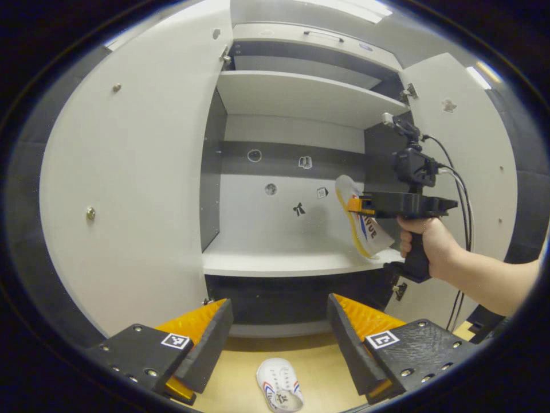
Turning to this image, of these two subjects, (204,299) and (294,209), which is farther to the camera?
(294,209)

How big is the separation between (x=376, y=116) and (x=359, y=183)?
27.7 centimetres

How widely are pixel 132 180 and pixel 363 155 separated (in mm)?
669

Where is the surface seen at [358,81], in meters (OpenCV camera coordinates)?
(0.297, -0.508, 0.451)

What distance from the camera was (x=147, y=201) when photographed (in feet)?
0.48

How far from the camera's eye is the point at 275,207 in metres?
0.58

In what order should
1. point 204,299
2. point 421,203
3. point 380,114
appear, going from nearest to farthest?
point 421,203 → point 204,299 → point 380,114

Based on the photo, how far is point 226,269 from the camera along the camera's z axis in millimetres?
315

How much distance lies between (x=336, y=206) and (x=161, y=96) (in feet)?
1.94

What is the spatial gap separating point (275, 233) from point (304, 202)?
0.490 ft

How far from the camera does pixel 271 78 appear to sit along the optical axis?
33.0 centimetres

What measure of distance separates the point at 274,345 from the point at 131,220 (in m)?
0.54

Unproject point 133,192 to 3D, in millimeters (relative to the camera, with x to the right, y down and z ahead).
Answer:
(-122, -14, 123)

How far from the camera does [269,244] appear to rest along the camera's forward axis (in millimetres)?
496

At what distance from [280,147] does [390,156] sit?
1.133 ft

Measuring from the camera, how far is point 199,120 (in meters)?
0.25

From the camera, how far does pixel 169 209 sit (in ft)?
0.65

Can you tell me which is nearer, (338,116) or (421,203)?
(421,203)

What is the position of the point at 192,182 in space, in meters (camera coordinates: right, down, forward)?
(-0.130, -0.044, 0.265)

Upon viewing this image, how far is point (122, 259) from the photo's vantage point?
10.4 cm

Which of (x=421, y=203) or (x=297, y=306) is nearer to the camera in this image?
(x=421, y=203)

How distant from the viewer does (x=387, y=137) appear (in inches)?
17.79

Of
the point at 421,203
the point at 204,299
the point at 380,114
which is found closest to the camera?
the point at 421,203
